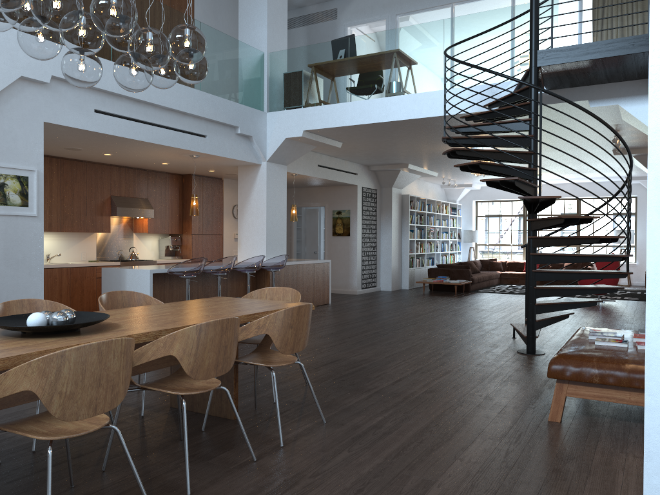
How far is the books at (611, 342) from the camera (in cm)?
441.0
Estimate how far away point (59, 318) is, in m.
2.967
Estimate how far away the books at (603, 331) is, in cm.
497.1
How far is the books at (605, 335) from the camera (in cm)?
466.8
